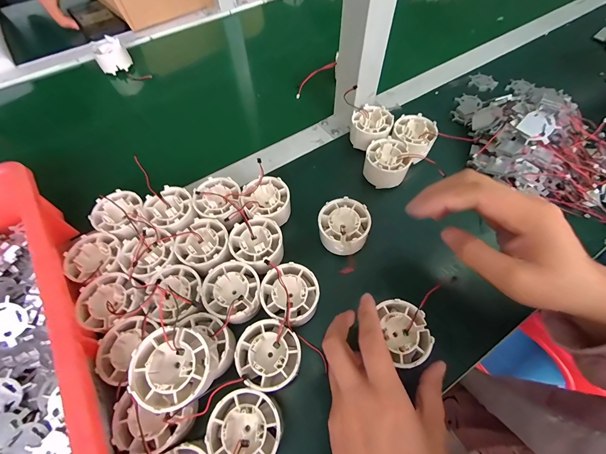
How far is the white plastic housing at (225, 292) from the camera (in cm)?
26.0
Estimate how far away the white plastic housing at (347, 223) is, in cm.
29.1
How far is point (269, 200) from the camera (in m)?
0.296
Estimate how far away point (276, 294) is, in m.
0.243
